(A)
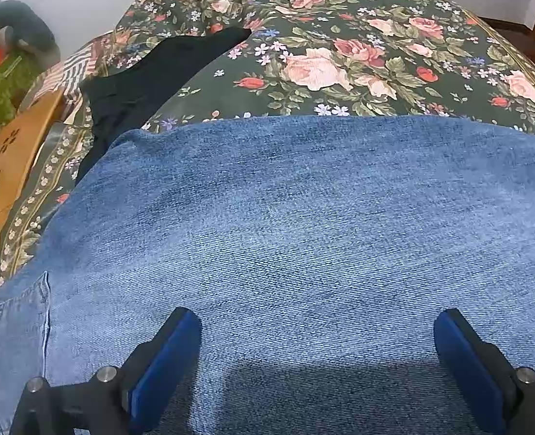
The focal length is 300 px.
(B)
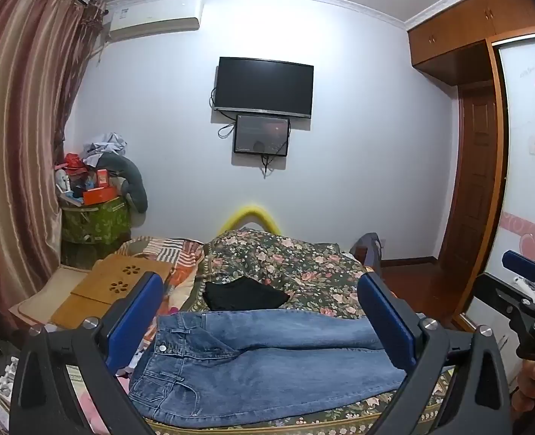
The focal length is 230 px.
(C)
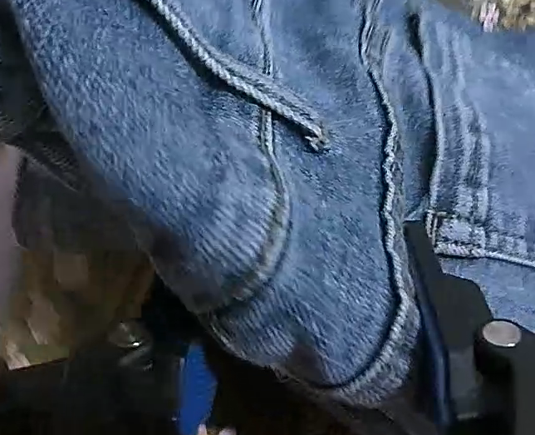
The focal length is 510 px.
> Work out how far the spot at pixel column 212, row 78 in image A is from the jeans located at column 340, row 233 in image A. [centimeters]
Around 18.5 centimeters
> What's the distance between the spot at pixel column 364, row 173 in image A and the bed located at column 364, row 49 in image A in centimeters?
Around 21.1 centimeters
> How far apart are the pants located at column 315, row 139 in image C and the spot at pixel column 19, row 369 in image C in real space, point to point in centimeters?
Around 7.0 centimeters
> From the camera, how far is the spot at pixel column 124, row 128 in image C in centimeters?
Around 7.4 centimeters
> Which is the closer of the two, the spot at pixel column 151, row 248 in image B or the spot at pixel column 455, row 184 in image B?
The spot at pixel column 151, row 248 in image B
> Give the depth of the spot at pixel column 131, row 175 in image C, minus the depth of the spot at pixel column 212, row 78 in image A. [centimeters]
-16.0 centimeters
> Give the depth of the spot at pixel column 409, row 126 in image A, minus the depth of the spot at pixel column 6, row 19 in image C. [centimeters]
8.8 centimeters
